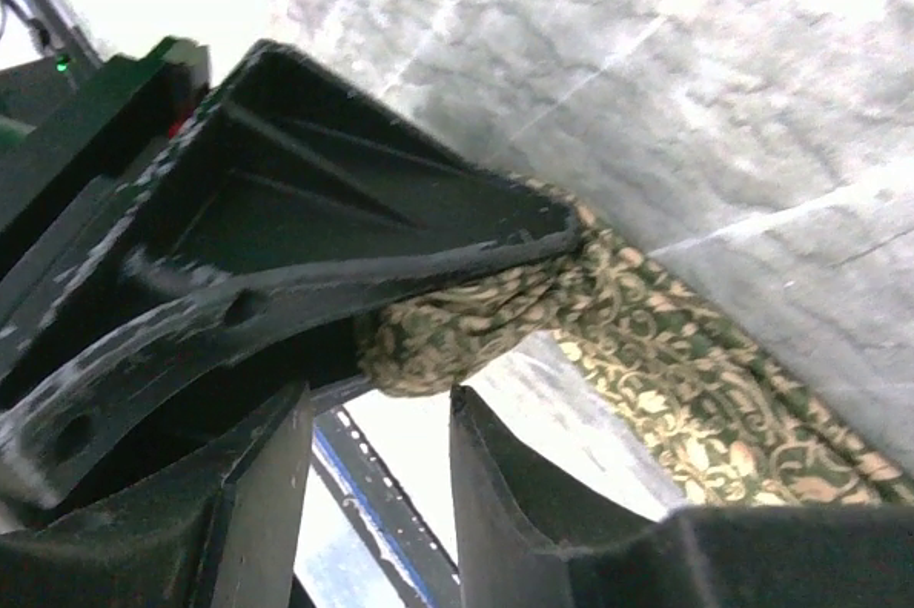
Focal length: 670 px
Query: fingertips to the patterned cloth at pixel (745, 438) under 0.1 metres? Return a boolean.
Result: True
